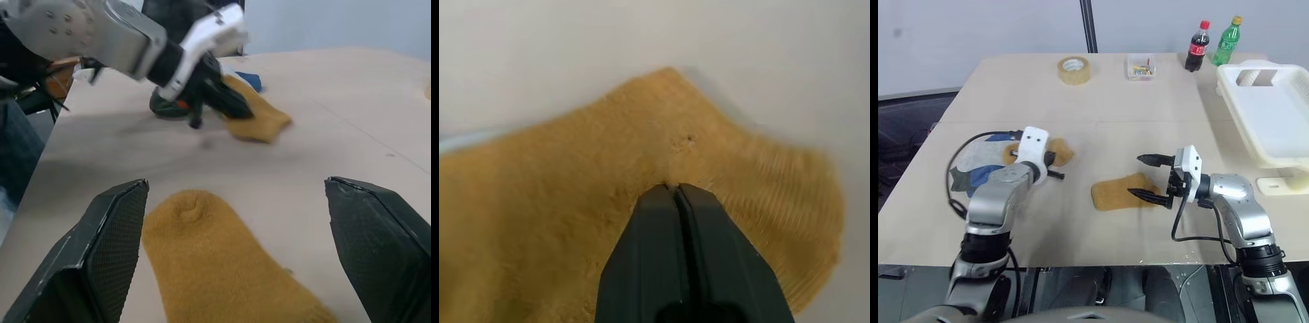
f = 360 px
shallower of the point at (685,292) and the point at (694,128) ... The point at (685,292).
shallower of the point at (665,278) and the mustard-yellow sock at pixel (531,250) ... The point at (665,278).
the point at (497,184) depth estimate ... 11cm.
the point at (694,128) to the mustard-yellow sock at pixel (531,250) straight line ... 6cm.
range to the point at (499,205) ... 11cm.
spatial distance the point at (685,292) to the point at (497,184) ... 7cm.
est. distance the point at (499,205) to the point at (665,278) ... 7cm.
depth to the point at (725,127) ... 11cm.
